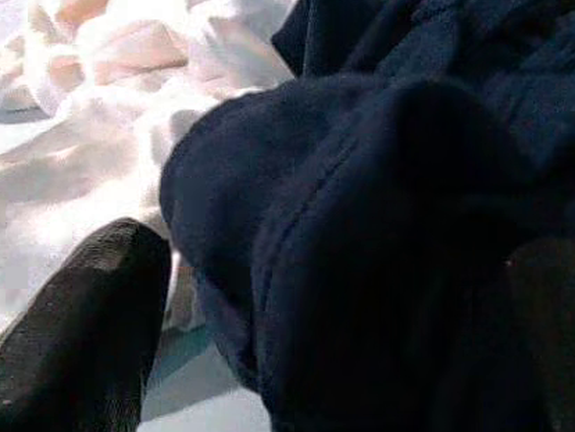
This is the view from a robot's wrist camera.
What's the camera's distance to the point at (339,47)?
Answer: 16.8 cm.
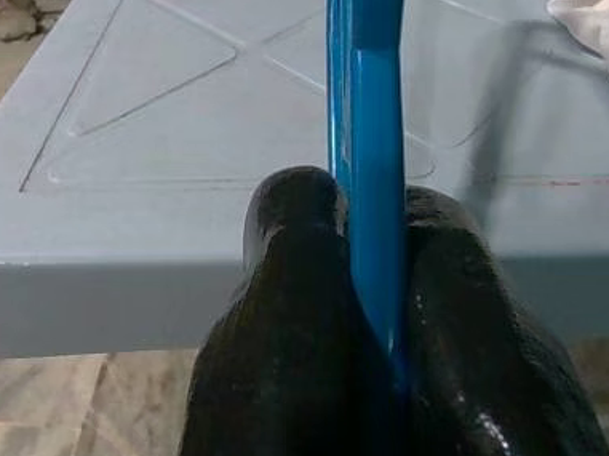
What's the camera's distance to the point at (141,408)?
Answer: 101.2 cm.
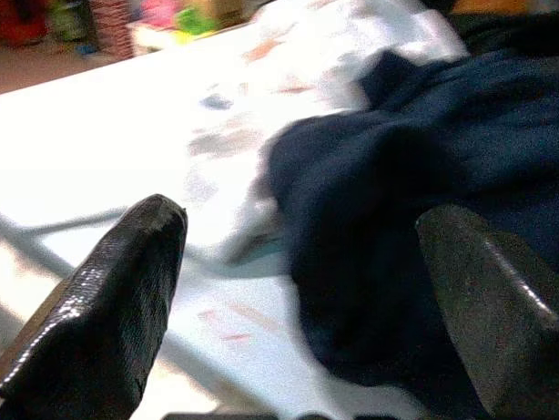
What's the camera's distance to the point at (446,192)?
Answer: 12.1 cm.
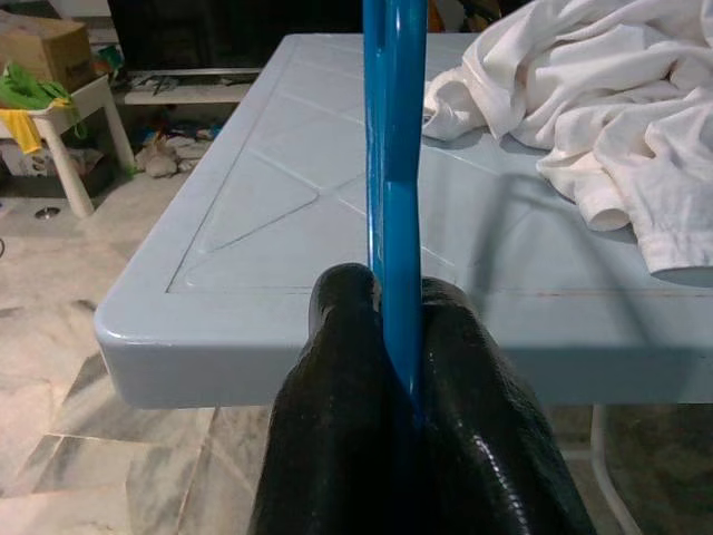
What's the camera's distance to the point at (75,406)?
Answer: 103.9 cm.
